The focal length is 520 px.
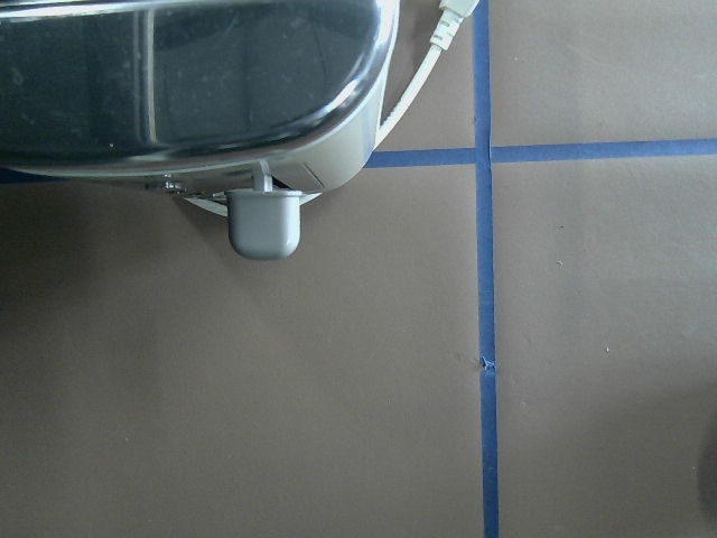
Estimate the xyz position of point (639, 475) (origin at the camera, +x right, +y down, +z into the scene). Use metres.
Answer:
(0.186, 0.136, 0.344)

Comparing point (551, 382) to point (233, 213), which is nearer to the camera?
point (233, 213)

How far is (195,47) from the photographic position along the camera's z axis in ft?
0.481

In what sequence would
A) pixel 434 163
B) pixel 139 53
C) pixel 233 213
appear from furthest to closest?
pixel 434 163 > pixel 233 213 > pixel 139 53

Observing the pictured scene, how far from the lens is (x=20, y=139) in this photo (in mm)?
150

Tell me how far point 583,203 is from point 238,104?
10.04 inches

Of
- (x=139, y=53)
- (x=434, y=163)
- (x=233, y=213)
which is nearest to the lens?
(x=139, y=53)

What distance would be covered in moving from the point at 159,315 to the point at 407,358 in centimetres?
16.4

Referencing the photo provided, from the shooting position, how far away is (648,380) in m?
0.339

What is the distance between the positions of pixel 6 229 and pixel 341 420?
0.252 m

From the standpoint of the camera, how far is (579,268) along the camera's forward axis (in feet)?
1.098

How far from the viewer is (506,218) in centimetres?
33.3

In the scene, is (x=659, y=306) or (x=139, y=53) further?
(x=659, y=306)

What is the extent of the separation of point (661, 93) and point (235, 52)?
0.959ft

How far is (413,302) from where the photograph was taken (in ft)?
1.108

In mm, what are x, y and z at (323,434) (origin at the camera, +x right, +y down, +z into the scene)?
(-23, 108, 345)

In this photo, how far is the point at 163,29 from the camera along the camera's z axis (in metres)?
0.146

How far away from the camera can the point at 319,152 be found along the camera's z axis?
0.577 feet

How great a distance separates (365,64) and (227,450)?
28.1 cm

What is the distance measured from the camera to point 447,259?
1.101ft

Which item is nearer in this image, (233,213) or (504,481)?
(233,213)

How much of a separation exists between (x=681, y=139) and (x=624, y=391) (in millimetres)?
166

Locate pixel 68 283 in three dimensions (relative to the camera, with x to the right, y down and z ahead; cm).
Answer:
(-18.9, 0.8, 34.0)
